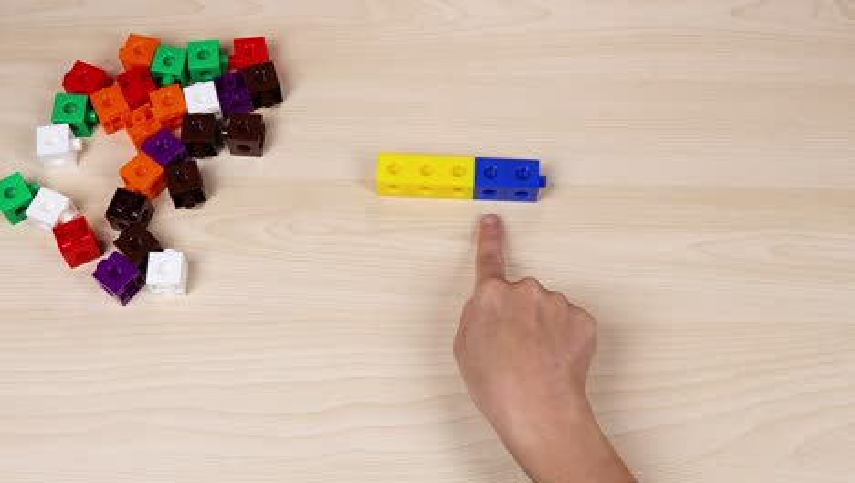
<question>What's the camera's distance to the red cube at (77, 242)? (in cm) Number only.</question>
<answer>67.5</answer>
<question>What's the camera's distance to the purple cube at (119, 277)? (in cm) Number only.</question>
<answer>66.6</answer>
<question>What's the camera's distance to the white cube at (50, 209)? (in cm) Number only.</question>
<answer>68.5</answer>
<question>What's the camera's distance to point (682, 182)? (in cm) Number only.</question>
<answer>70.6</answer>
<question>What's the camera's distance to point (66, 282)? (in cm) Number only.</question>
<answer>67.8</answer>
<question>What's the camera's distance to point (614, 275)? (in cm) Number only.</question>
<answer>67.9</answer>
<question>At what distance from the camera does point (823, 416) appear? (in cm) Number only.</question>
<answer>64.0</answer>
